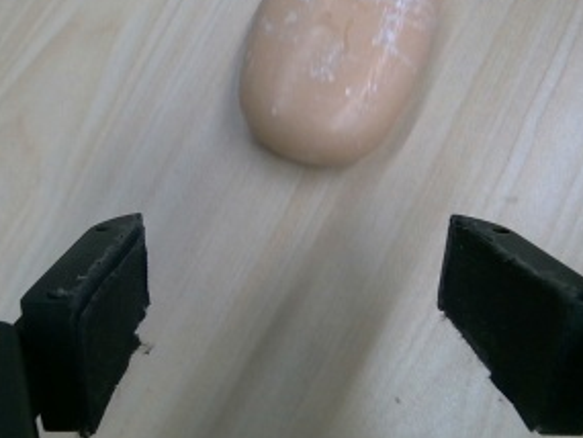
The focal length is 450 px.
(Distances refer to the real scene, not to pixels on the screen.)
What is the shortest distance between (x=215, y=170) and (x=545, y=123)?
11.9cm

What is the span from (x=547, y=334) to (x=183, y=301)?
115mm

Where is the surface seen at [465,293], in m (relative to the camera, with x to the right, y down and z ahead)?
(0.035, 0.015, 0.092)

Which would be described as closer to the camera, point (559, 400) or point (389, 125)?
point (559, 400)

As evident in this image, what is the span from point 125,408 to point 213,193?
8.2 centimetres

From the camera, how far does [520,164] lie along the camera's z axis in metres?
0.16

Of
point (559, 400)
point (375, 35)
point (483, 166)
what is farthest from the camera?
point (483, 166)

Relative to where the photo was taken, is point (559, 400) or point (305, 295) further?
point (305, 295)

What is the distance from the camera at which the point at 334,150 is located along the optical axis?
0.469 ft

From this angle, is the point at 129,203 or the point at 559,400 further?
the point at 129,203

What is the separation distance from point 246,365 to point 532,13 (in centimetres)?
16.5

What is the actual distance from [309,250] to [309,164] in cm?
3.1

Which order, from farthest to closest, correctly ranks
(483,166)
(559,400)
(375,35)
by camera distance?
(483,166)
(375,35)
(559,400)

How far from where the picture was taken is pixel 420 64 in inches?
5.82

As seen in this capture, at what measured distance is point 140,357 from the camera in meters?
0.15

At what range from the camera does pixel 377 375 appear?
0.500 ft

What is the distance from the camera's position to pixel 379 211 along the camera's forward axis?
159 millimetres

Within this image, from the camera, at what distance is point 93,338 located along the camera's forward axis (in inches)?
2.64

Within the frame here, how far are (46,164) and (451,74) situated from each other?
155 mm

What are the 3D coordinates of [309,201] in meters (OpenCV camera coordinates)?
(0.006, -0.006, 0.160)

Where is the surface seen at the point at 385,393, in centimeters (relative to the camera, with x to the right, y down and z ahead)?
(3.1, 5.9, 15.2)

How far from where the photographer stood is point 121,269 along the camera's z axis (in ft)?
0.25

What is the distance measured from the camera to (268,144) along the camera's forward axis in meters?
0.15
